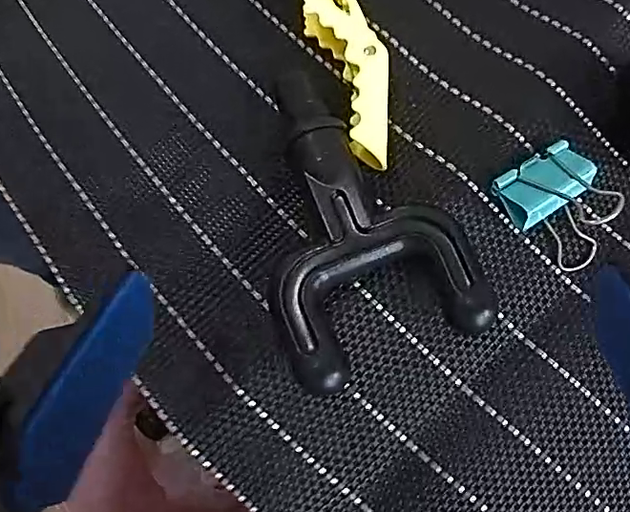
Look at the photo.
The yellow toothed hair clip seen at [328, 9] is how far from the teal binder clip seen at [545, 195]? (Unit: millimetres) Leave out the unit.
Answer:
79
Next: the striped mat seen at [558, 448] or the spot at pixel [40, 124], which is closer to the camera?
Answer:
striped mat seen at [558, 448]
Could you tell me how far apart the spot at pixel [4, 491] and the striped mat seen at [558, 448] really are? (Unit: millimetres) Leave out the unit.
Answer:
127
Give me the range from the camera to the teal binder clip seen at [545, 195]. (Unit: millimetres) Leave out the unit.
Answer:
141
Looking at this photo, what's the depth of the spot at pixel [406, 443]? (Unit: millimetres) Leave out the unit.
Answer:
143
